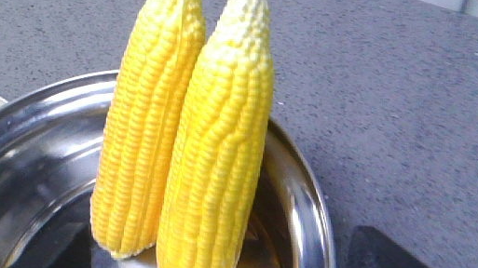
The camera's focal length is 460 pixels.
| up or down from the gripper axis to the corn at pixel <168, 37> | up |
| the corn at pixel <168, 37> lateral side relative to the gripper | left |
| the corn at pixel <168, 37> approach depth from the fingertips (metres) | 0.137 |
